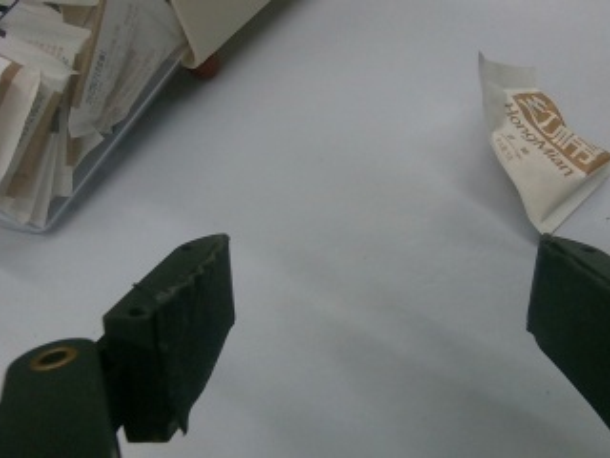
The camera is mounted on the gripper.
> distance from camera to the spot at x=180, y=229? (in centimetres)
The spot at x=180, y=229 sits about 16.7 cm away.
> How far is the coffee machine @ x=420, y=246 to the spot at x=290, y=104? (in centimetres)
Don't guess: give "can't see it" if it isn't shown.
can't see it
